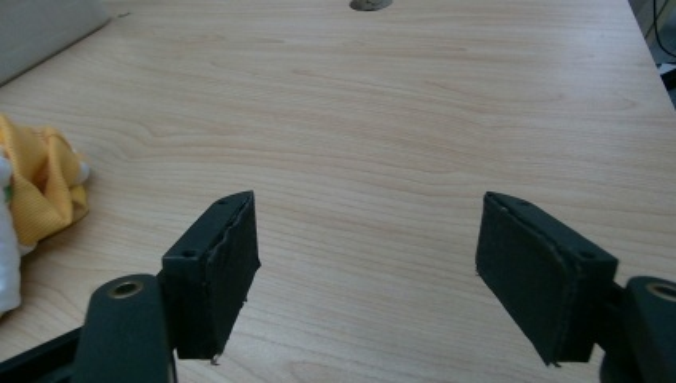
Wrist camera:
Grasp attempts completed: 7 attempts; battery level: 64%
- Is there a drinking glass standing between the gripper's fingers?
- No, there is only bare tabletop between the fingers.
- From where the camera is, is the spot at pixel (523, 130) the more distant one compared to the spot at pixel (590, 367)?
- yes
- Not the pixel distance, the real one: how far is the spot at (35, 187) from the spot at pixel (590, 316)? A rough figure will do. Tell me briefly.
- I'd say 253 millimetres.
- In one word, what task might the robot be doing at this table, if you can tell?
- Unclear
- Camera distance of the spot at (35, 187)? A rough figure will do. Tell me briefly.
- Its depth is about 193 millimetres.
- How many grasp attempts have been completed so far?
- 7 attempts
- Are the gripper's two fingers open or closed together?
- The gripper's fingers are open, with a gap between them.
